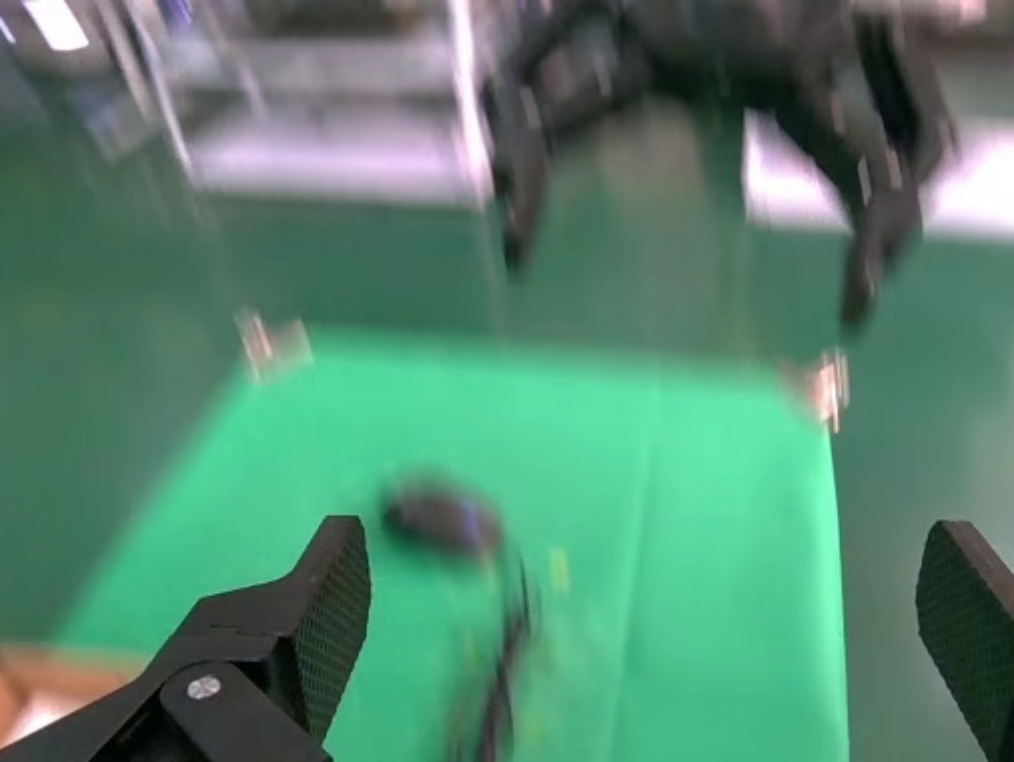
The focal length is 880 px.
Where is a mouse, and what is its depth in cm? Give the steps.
Location: (437, 516)
Edges: (387, 498), (501, 536)
Apparent size = √((501 - 387)² + (536 - 498)²) = 120 px
Physical size ≈ 8.7 cm
Distance from the camera = focal length · physical size / apparent size = 880 · 8.7 / 120 = 63.8 cm
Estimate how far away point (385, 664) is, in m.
0.567
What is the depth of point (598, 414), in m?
0.707
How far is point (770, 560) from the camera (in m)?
0.613
